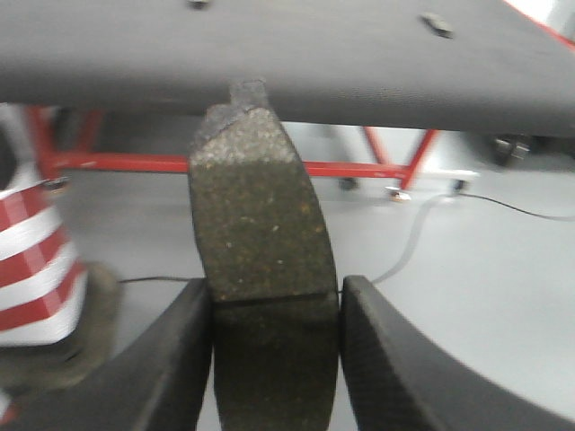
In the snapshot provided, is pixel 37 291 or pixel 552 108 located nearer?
pixel 552 108

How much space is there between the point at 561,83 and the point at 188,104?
690 millimetres

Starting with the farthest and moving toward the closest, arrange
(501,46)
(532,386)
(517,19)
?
(532,386), (517,19), (501,46)

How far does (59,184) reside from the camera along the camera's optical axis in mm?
1582

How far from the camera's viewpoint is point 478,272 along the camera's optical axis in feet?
5.049

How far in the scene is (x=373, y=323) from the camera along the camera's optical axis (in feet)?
0.302

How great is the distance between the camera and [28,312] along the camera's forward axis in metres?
1.005

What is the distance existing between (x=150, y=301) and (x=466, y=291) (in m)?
1.006

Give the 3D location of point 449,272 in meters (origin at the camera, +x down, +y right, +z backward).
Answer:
(0.261, 0.592, -1.521)

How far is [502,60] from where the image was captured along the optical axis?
867 mm

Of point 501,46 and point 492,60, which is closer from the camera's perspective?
point 492,60

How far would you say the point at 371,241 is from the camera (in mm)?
1585

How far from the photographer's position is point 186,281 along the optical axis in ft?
4.437

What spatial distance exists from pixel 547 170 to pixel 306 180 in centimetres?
233.6

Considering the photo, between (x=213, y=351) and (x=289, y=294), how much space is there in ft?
0.111

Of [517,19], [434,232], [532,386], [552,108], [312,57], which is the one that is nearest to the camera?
[312,57]

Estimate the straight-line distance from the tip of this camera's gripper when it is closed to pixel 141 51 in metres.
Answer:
0.677

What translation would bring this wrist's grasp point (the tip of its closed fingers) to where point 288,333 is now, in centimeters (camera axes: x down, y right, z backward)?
(0.4, 0.3, 0.9)

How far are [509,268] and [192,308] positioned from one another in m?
1.715

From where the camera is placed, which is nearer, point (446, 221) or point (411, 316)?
point (411, 316)

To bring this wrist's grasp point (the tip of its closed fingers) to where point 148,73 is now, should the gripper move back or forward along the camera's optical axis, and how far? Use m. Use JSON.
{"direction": "forward", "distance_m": 0.576}

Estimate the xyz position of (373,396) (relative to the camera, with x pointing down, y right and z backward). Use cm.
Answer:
(4.3, 2.1, -9.5)

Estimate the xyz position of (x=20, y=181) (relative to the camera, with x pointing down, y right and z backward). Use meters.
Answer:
(-0.027, -0.490, -0.862)

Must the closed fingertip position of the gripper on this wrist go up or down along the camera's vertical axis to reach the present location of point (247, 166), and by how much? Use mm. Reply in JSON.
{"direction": "up", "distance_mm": 37}

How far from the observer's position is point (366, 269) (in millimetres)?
1482

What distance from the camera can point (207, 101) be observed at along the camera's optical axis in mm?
720

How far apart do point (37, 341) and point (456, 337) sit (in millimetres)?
1141
